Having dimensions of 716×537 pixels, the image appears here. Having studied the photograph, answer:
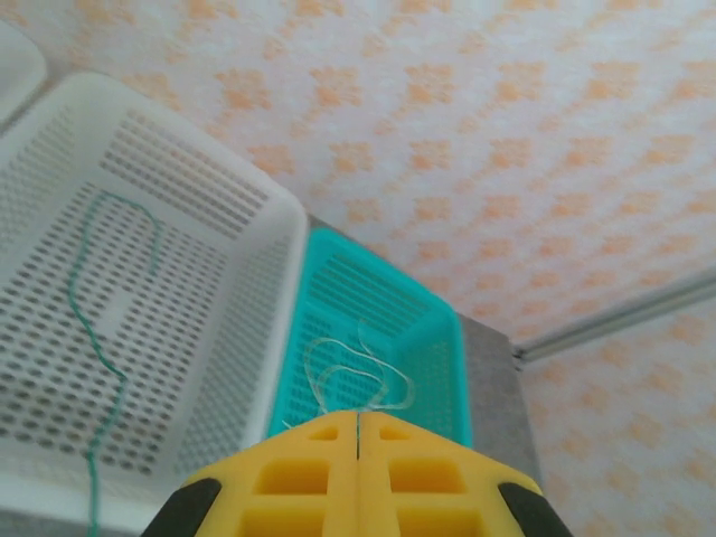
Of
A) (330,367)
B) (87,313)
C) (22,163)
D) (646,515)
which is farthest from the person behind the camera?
(646,515)

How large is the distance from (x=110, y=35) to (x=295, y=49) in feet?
0.559

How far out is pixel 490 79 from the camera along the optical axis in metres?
0.446

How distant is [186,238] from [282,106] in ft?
0.610

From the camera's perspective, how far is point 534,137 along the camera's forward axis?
1.660 feet

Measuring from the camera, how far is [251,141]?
502 mm

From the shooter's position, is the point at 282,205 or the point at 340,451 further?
the point at 282,205

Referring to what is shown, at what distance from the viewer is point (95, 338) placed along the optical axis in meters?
0.398

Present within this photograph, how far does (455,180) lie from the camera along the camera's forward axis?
0.561 meters

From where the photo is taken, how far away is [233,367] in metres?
0.414

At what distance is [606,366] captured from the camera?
835 mm

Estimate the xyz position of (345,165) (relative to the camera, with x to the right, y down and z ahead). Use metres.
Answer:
(-0.009, -0.127, 0.536)

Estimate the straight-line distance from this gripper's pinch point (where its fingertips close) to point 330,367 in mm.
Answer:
477

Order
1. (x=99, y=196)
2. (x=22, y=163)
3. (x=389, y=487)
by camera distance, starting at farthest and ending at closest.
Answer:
(x=99, y=196) → (x=22, y=163) → (x=389, y=487)

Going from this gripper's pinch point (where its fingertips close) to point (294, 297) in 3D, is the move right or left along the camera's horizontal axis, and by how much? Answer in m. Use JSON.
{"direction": "left", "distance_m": 0.059}

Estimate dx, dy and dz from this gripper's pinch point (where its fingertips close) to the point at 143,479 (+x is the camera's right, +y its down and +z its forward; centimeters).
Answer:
(-18.0, 14.5, 28.0)

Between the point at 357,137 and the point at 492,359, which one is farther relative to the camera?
the point at 492,359

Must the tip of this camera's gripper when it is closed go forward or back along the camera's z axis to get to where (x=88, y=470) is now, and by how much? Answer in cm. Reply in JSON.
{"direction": "forward", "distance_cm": 25.8}

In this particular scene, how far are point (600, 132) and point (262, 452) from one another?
555mm

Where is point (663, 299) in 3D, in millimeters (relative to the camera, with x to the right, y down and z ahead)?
(553, 53, 774)

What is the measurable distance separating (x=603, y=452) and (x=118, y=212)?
865 mm

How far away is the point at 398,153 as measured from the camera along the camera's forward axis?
1.715 feet

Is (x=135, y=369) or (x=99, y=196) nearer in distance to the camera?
(x=135, y=369)

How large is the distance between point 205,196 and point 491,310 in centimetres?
57.1

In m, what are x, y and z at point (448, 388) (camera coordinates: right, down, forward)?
(0.122, 0.152, 0.559)

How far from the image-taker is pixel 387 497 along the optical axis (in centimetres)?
6.1

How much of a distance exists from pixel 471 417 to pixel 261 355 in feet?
1.472
